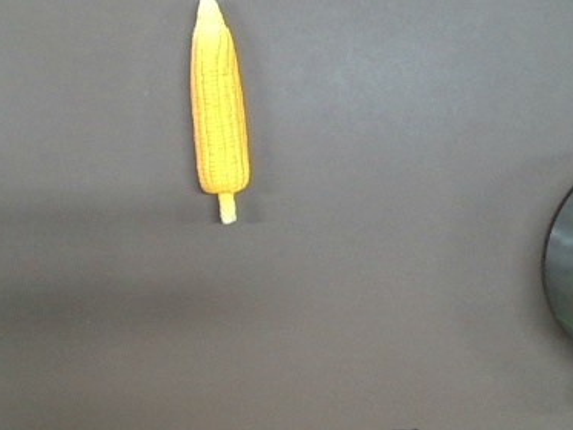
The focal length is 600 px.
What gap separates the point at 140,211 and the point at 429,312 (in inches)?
12.16

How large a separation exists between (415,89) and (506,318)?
0.250 m

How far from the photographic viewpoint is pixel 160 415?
619mm

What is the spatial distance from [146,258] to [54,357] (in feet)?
0.478

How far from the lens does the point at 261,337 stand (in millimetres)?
609

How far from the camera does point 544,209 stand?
0.598 meters

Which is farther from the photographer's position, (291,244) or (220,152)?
(291,244)

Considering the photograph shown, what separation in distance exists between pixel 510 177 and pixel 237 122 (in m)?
0.273

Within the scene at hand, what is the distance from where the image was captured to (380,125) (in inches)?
22.82

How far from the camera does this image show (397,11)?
1.848 ft

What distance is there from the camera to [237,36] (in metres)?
0.562

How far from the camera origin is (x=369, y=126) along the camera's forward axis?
58.0cm

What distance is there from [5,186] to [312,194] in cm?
30.4

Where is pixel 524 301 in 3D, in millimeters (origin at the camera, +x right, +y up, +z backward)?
(241, -89, -613)

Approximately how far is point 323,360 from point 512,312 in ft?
0.652

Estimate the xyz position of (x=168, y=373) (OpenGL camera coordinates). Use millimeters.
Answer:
(-124, -166, -612)

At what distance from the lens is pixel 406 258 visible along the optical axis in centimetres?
60.1

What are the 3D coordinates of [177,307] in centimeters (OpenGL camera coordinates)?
(-11.2, -9.5, -60.1)

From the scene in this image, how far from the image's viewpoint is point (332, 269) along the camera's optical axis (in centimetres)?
60.0
